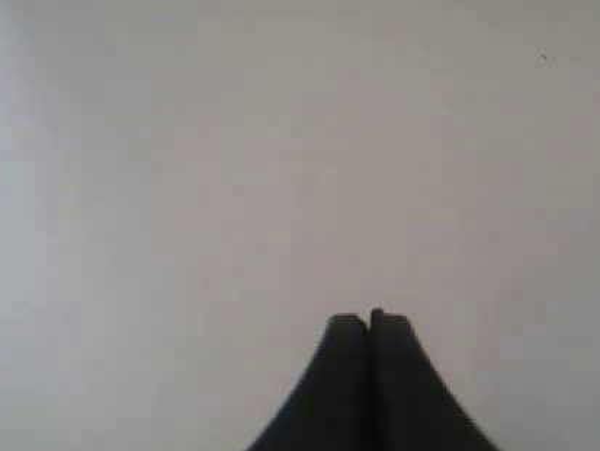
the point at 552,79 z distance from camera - 37 centimetres.
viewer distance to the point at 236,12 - 43 centimetres.
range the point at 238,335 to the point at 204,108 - 14 centimetres.
